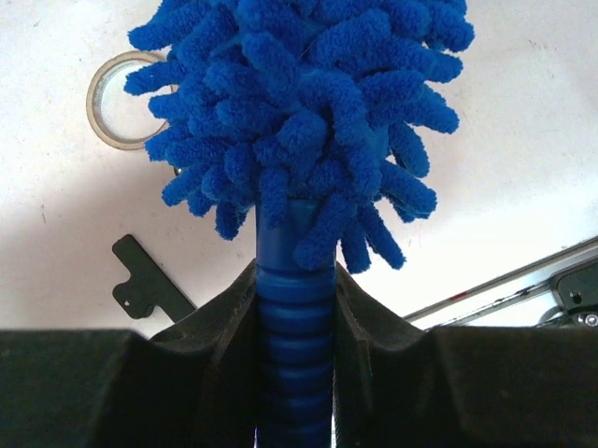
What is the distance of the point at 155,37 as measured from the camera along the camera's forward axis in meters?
0.10

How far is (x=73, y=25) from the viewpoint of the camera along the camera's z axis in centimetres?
35.2

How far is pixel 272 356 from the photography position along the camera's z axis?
0.346 feet

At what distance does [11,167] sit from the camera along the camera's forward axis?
356 millimetres

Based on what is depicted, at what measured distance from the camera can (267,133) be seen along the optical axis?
9.6 cm

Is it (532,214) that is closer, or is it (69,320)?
(532,214)

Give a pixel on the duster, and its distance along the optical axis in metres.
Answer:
(299, 121), 0.091 metres

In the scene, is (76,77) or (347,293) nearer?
(347,293)

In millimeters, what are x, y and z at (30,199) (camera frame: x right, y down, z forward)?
(-261, -24, 352)

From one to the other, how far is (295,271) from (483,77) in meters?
0.28

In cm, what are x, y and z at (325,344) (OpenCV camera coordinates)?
(0.8, 3.6, 10.7)

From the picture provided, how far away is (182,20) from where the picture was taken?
10.1cm

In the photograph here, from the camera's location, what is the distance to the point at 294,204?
0.10 meters

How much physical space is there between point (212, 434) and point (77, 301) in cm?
34.2

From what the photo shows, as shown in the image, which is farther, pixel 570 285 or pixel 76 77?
pixel 76 77

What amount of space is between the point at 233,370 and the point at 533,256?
29.9 cm

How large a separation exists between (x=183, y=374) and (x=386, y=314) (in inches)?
2.21

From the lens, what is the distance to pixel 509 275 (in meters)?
0.29
